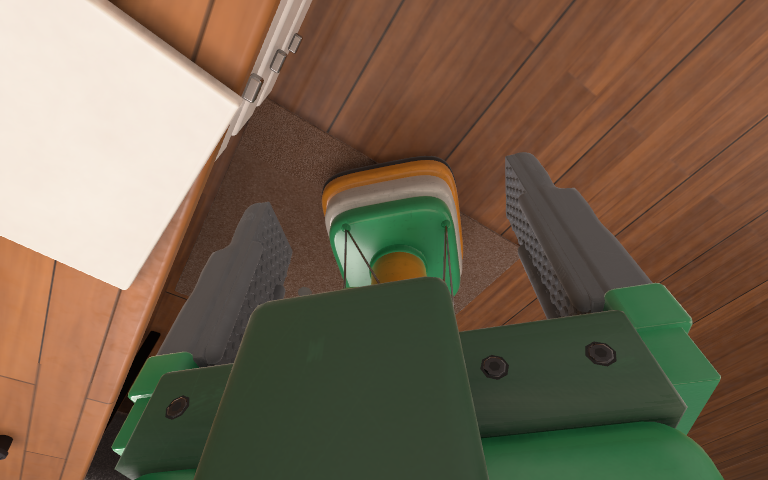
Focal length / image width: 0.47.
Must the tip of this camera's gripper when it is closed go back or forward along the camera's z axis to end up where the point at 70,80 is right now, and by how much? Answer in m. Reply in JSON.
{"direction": "forward", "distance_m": 0.220}

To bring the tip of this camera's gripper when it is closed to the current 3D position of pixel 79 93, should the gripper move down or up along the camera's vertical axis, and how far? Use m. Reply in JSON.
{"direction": "up", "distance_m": 0.136}

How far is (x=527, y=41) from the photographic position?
3.545ft

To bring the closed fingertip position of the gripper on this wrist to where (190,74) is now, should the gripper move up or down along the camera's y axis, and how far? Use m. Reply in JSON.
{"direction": "up", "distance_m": 0.152}

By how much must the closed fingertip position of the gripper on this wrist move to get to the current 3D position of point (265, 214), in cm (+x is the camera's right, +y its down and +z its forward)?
(-4.9, 0.4, -0.9)

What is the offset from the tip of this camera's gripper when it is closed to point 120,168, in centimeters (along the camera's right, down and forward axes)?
(-30.8, -6.9, 27.8)

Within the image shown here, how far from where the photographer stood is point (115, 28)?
35.0 centimetres

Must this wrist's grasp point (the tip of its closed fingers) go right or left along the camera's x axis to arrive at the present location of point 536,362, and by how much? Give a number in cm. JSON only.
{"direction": "right", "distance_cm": 2.4}

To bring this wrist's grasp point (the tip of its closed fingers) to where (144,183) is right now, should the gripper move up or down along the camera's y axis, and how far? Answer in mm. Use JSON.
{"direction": "up", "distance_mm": 54}

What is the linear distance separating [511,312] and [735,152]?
1.007 meters

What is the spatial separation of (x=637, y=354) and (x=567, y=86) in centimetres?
130.8

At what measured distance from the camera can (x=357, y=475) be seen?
0.037 m

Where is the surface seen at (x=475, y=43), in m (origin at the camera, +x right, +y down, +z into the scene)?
(0.263, -0.566, 1.082)

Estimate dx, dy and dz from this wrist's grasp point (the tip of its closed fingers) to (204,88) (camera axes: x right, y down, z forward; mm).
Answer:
(-185, -141, 225)

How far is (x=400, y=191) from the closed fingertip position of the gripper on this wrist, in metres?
0.975

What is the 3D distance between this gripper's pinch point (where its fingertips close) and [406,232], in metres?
0.961

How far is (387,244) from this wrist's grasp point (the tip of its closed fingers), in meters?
0.986

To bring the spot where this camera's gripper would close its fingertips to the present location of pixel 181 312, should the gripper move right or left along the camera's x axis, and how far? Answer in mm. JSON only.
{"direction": "left", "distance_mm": 62}

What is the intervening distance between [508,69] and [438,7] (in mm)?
274

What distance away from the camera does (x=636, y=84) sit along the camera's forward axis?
1155mm
